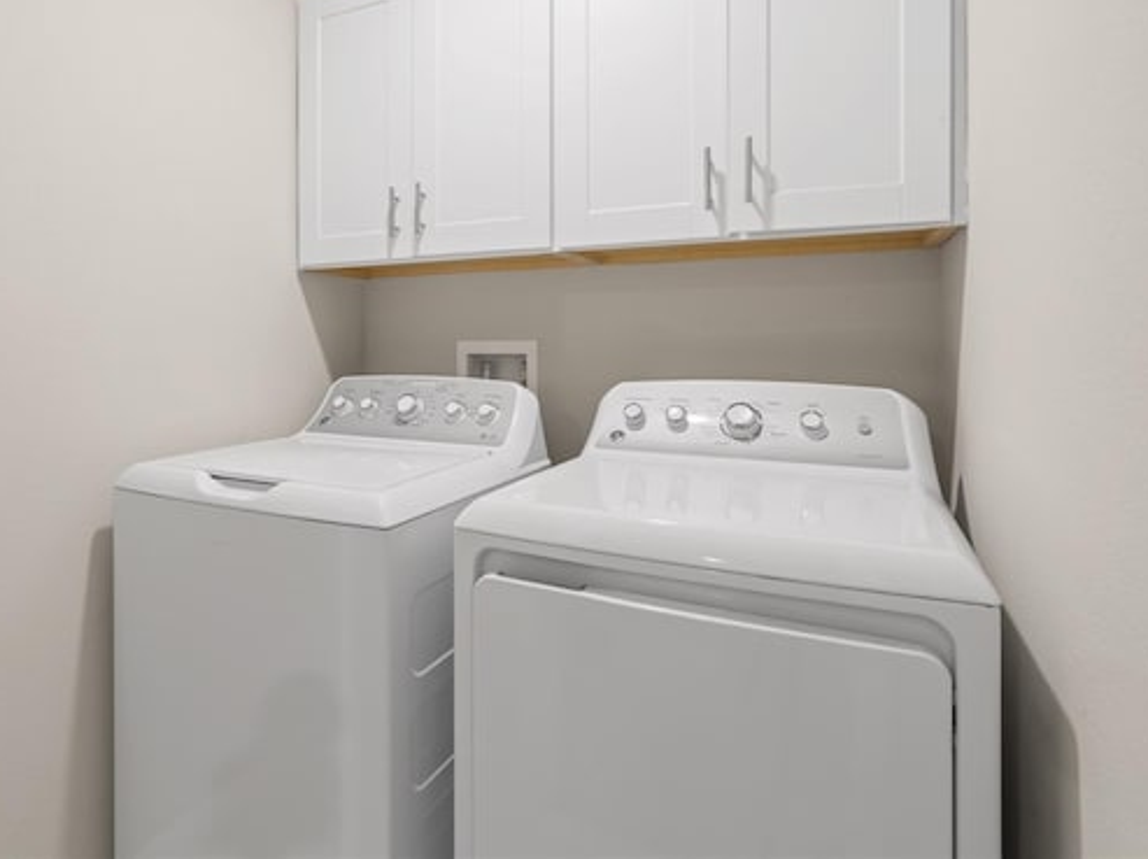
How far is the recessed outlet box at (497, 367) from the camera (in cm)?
203.3
